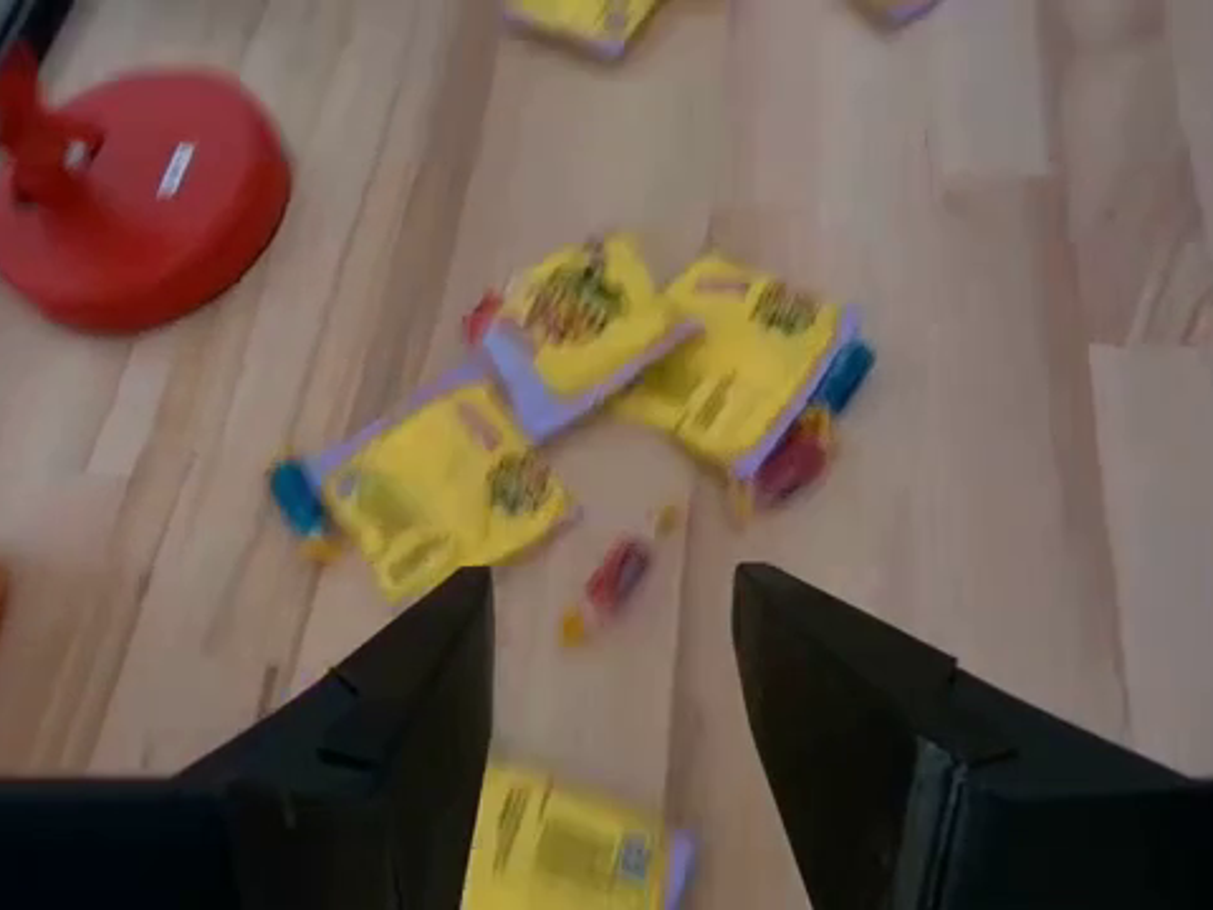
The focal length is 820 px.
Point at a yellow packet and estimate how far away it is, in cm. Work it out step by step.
Pixel: (440, 491)
Opposite edges: (357, 539), (524, 439)
Apparent span = sqrt((524 - 357)**2 + (539 - 439)**2) = 195 px
Real span ~ 7.2 cm
Distance = focal length * real span / apparent span = 820 * 7.2 / 195 = 30.3 cm
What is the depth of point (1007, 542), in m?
0.276
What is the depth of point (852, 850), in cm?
7.4
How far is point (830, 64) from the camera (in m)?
0.372
